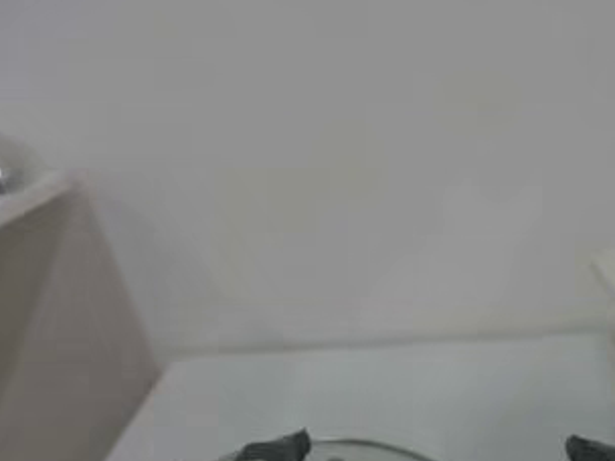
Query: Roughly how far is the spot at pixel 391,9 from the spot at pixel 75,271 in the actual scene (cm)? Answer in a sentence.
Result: The straight-line distance between the spot at pixel 391,9 and the spot at pixel 75,271 is 42.8 cm.
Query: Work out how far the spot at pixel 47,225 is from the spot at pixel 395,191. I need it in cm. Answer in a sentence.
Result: The straight-line distance between the spot at pixel 47,225 and the spot at pixel 395,191 is 36.5 cm.
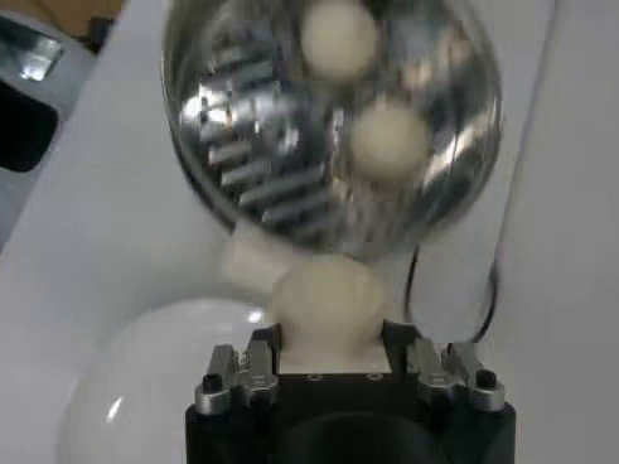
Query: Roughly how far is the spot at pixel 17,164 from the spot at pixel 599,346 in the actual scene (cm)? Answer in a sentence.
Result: The straight-line distance between the spot at pixel 17,164 and the spot at pixel 599,346 is 117.8 cm.
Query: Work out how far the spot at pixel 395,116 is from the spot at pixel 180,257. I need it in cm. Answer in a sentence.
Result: The straight-line distance between the spot at pixel 395,116 and the spot at pixel 180,257 is 30.1 cm.
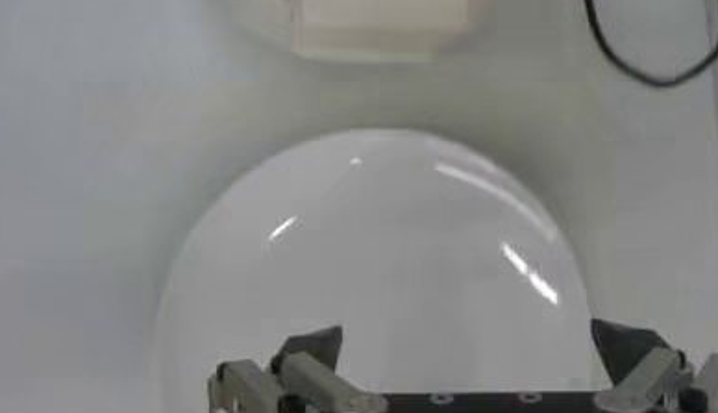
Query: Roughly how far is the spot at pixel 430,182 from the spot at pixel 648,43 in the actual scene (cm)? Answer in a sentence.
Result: The straight-line distance between the spot at pixel 430,182 and the spot at pixel 648,43 is 23.3 cm.
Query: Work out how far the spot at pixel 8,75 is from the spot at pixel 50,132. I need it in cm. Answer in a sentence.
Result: The straight-line distance between the spot at pixel 8,75 and the spot at pixel 50,132 is 5.2 cm.
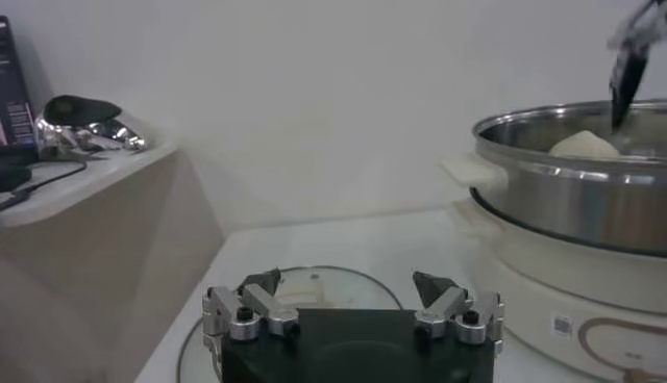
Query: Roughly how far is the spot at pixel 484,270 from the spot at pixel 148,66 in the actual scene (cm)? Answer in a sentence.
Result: The straight-line distance between the spot at pixel 484,270 and the spot at pixel 148,66 is 67.8 cm.
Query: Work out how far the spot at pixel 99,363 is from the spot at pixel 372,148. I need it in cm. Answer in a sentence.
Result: The straight-line distance between the spot at pixel 99,363 and the spot at pixel 372,148 is 92.6 cm.
